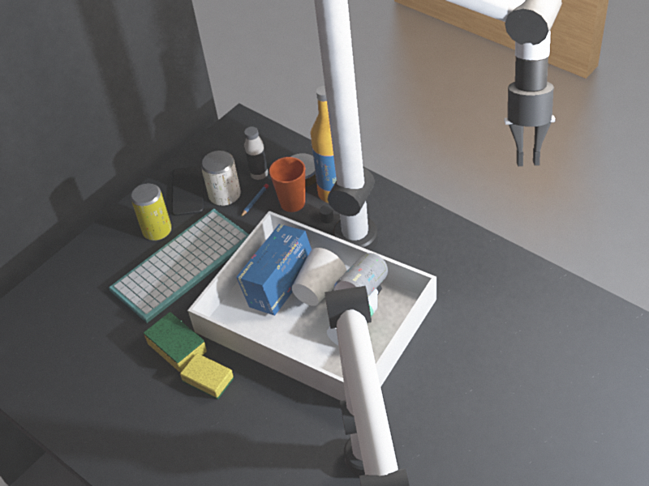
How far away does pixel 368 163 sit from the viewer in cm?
329.5

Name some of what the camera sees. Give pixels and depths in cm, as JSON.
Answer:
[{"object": "can", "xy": [364, 274], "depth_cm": 189.8}, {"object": "bottle", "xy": [255, 154], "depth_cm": 221.6}]

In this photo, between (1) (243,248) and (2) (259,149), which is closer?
(1) (243,248)

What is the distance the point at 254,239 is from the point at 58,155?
1.664ft

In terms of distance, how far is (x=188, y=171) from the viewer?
2.304m

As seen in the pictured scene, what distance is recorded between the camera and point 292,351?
1949mm

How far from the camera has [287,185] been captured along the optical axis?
2120mm

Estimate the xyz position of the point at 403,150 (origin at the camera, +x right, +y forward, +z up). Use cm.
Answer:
(26.9, 332.1, 31.6)

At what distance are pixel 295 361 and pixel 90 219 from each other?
796 millimetres

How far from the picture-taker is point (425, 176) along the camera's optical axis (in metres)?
3.231

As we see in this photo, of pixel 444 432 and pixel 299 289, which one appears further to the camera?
pixel 299 289

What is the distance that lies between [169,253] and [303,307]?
1.093ft

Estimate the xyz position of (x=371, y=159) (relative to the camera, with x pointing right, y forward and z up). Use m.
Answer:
(0.158, 3.306, 0.284)

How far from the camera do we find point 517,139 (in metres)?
1.718

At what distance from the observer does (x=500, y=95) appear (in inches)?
136.18

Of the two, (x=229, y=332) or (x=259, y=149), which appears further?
(x=259, y=149)

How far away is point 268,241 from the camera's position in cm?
202.1

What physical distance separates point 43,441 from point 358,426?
0.775 m
